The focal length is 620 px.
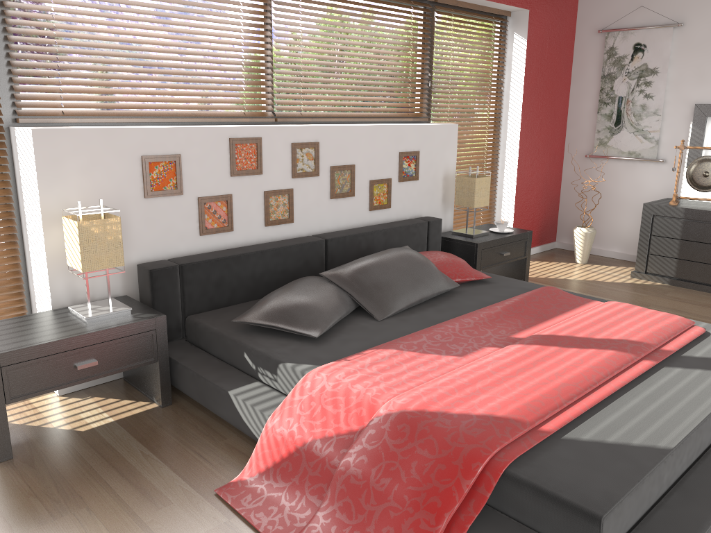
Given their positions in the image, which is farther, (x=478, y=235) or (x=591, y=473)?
(x=478, y=235)

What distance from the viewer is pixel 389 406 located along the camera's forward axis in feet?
6.65

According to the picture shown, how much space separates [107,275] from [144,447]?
2.50 ft

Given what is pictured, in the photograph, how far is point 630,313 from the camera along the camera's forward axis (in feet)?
9.70

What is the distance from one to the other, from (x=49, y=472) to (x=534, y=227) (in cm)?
460

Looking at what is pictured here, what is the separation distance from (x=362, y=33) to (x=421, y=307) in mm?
1984

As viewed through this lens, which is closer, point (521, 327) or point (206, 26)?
point (521, 327)

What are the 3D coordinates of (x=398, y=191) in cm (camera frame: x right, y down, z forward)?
(29, -51, 419)

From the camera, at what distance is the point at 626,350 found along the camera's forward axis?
249 centimetres

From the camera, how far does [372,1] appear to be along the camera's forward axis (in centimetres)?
407

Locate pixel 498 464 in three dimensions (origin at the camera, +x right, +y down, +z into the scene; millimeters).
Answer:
(406, 564, 1752)

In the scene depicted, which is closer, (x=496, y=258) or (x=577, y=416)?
(x=577, y=416)

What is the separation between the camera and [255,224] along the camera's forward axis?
3428 mm

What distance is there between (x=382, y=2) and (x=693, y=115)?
108 inches

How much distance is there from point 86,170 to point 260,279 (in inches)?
39.8

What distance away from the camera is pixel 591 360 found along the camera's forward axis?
93.6 inches

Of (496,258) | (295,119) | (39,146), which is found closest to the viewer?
(39,146)

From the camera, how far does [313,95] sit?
3.91 m

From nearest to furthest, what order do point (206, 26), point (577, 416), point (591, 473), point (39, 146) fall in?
point (591, 473) → point (577, 416) → point (39, 146) → point (206, 26)

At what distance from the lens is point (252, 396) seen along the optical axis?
7.98 feet

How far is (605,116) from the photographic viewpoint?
549 cm

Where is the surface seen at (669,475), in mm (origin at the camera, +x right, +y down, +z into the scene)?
(941, 625, 1844)

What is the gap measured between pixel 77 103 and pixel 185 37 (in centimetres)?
68
